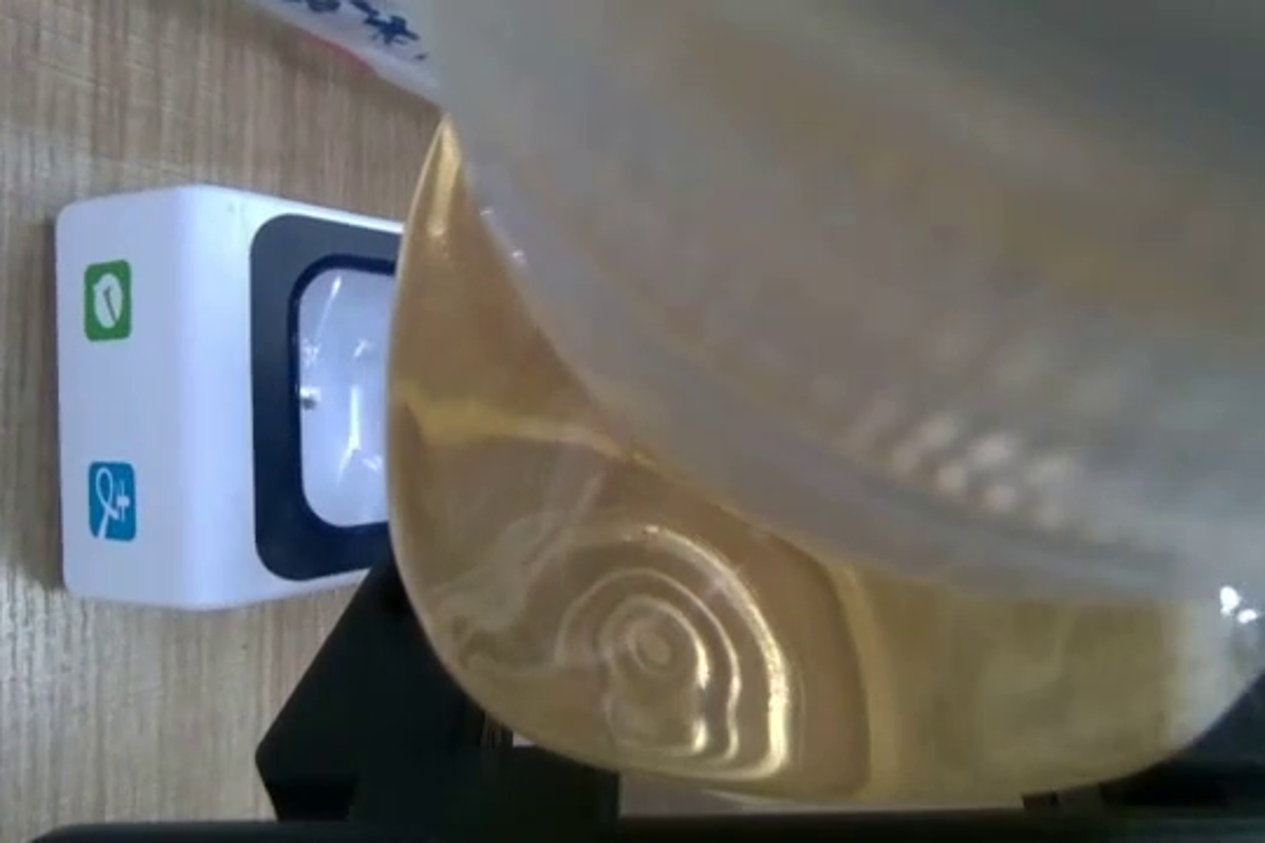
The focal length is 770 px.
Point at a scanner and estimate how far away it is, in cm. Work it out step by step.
Pixel: (151, 401)
Endpoints: (227, 188), (227, 607)
Size in the image = 607 - 188 = 419 px
True size: about 9.1 cm
Depth = focal length * true size / size in the image = 770 * 9.1 / 419 = 16.7 cm
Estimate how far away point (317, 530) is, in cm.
18.0
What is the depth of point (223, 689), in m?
0.220
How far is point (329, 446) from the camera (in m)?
0.184
